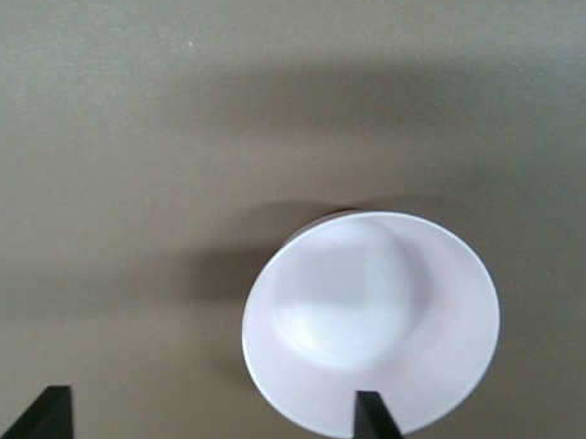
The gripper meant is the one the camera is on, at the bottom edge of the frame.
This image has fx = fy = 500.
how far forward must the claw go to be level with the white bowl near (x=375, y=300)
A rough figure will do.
around 11 cm
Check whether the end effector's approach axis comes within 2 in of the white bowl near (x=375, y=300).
no
